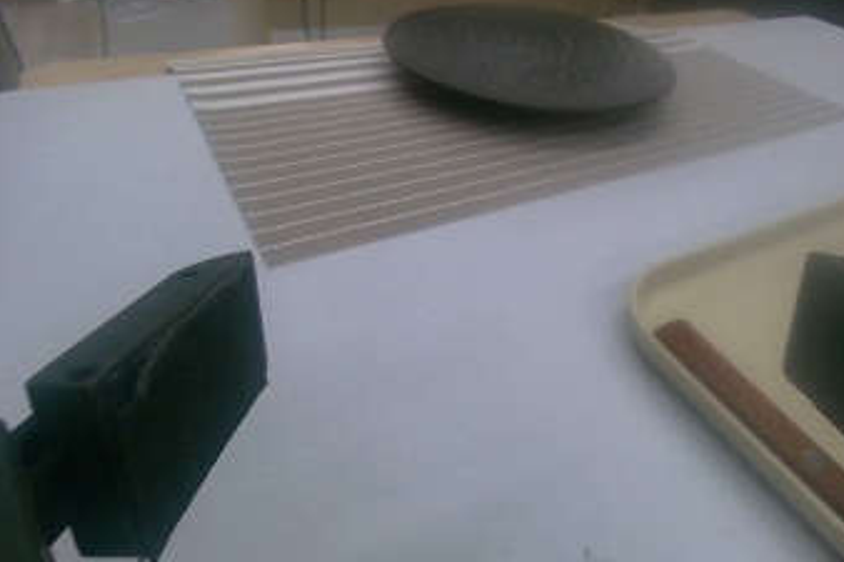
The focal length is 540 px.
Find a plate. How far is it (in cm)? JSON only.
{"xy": [530, 56], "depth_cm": 41.9}
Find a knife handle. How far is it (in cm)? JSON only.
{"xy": [790, 445], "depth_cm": 16.3}
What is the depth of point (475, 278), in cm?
22.8
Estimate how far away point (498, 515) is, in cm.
15.3
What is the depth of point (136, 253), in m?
0.220
